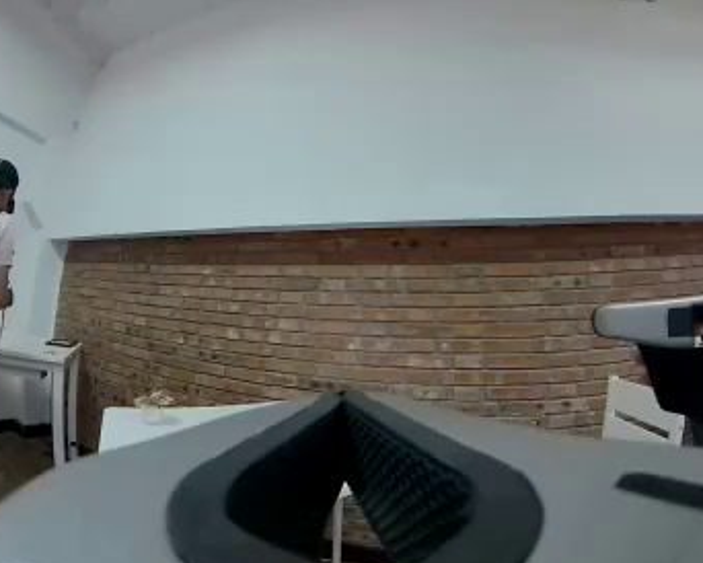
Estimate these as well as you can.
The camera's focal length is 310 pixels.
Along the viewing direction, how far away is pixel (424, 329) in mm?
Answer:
About 1187 millimeters from the camera.
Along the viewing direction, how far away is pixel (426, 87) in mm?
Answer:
Roughly 1156 millimeters from the viewpoint.
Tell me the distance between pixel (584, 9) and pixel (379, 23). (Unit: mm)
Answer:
Close to 1119 millimeters.
